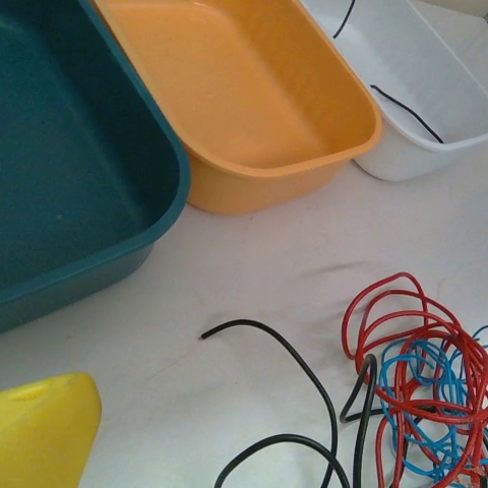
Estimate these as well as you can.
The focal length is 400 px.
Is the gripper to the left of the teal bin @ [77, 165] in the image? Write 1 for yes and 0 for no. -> 0
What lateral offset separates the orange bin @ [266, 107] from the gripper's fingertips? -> Left 2.5 cm
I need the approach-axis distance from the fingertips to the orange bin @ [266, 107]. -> 29.1 cm
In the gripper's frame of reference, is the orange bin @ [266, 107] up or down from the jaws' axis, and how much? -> Up 2.9 cm
